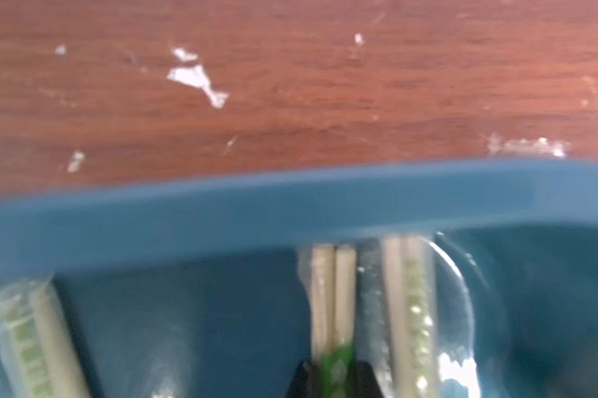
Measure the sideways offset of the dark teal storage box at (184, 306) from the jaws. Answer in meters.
0.036 m to the left, roughly.
